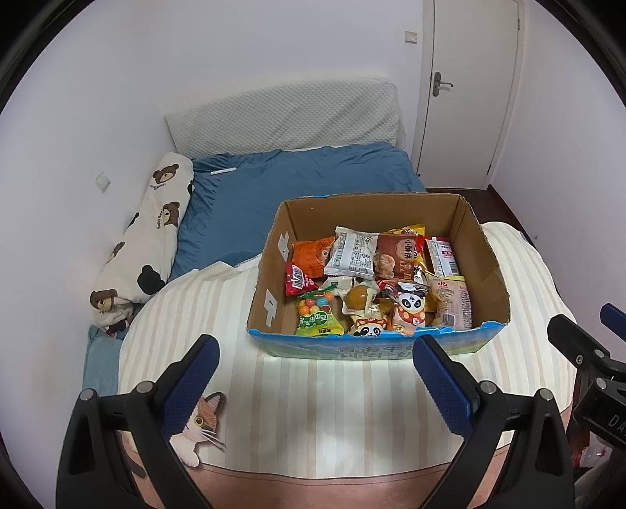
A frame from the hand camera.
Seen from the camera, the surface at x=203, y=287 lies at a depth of 0.412 m.
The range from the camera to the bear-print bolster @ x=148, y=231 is 0.887 m.
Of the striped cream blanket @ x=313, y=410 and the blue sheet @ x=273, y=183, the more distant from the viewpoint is the blue sheet.
